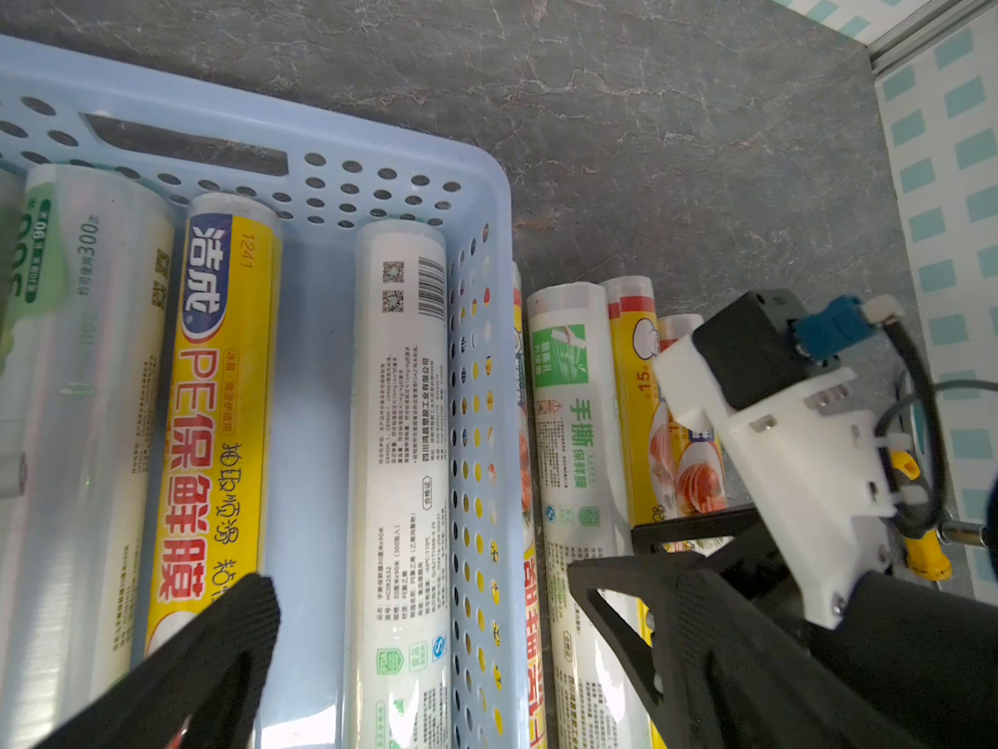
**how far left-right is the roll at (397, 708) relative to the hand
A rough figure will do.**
Left by 3 cm.

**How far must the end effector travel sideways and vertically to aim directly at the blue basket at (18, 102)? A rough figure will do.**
Left by 15 cm and up by 10 cm.

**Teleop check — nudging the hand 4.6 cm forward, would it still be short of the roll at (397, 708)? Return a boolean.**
False

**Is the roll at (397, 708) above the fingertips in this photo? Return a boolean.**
False.

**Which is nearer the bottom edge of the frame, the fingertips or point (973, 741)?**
Point (973, 741).

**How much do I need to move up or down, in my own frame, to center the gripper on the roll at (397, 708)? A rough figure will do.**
Down by 11 cm.

